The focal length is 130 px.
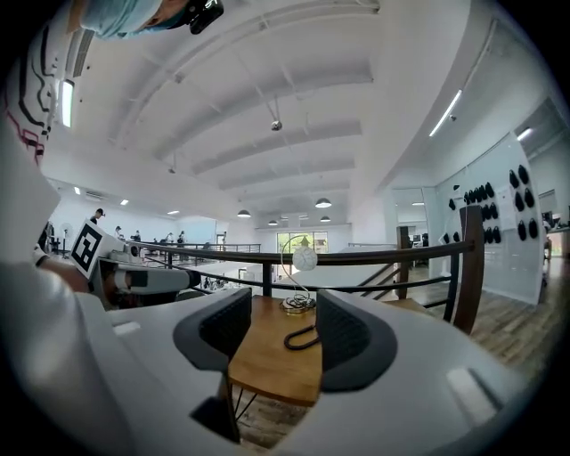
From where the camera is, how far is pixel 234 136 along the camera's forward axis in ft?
10.921

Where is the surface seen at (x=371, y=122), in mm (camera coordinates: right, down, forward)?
(1907, -2206, 2191)

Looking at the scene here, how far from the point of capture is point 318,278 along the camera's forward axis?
2.286 m

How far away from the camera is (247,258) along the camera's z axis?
1.126 meters

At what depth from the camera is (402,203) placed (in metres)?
3.114

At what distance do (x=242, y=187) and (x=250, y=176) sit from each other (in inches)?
29.47

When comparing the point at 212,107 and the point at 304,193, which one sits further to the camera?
the point at 304,193

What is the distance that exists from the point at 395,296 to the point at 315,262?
2.293 metres

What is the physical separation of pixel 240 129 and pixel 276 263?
367.9 centimetres

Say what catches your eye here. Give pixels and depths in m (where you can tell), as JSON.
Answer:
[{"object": "globe lamp", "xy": [304, 260], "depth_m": 0.726}, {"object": "wooden worktop", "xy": [268, 364]}, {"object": "black cord", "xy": [292, 347]}]

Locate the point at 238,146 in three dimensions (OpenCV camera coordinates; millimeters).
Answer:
(-1411, -2426, 3745)

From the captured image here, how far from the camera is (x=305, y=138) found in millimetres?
3521

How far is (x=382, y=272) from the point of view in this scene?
198.5 centimetres

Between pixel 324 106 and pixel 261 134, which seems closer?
pixel 324 106

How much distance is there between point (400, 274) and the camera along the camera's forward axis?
1786 millimetres

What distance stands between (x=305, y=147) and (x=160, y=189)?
603.6 cm

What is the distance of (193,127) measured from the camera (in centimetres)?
270.4

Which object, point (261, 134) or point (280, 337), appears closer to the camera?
point (280, 337)
